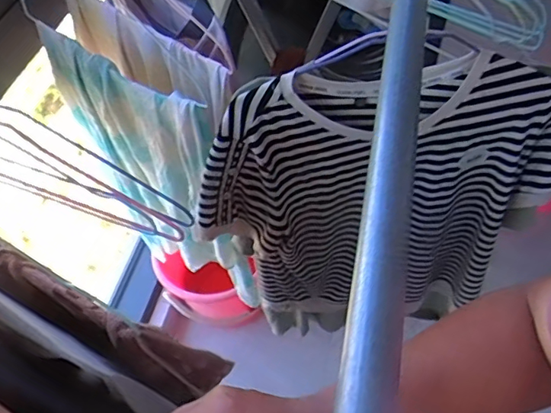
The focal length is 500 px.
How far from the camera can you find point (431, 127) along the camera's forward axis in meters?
0.592

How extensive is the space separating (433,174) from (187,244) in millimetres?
562

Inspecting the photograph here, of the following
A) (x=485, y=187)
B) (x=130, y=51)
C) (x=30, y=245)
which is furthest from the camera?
(x=30, y=245)

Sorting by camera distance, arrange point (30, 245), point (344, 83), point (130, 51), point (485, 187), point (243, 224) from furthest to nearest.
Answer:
1. point (30, 245)
2. point (130, 51)
3. point (243, 224)
4. point (485, 187)
5. point (344, 83)

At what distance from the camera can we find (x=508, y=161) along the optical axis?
0.637 meters

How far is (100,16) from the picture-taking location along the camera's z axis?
2.789 ft

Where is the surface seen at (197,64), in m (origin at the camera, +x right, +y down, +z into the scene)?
(-0.112, -0.203, 0.719)

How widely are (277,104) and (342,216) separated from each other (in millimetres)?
246

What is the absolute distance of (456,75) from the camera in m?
0.555

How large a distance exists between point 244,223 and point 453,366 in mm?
403

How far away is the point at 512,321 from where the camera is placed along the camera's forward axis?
40.5 cm

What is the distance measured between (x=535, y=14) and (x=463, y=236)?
1.062 ft

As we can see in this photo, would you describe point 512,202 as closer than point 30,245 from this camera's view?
Yes

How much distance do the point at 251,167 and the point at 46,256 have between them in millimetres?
802

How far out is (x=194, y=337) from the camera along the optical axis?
144.3 centimetres

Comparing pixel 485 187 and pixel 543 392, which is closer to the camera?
pixel 543 392

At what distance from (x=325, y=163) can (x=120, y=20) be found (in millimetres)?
415

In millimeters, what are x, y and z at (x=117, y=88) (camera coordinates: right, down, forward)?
(-240, -180, 771)

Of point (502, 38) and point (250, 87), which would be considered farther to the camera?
point (502, 38)

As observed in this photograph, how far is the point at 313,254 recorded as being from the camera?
80.3 cm

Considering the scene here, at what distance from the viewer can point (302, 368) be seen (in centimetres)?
151.8

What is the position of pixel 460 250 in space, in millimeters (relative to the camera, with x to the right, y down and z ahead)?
(287, 68, 770)

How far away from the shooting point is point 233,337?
1.478 metres
